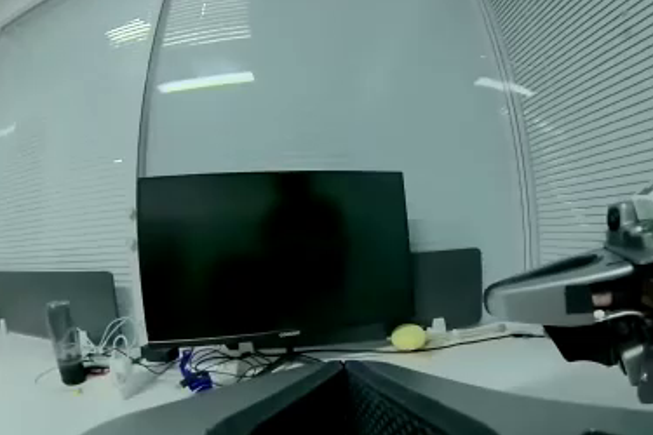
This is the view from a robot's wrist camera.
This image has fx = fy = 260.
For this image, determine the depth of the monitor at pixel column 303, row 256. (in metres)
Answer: approximately 0.580 metres
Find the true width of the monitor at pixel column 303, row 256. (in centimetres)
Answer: approximately 36.3 centimetres
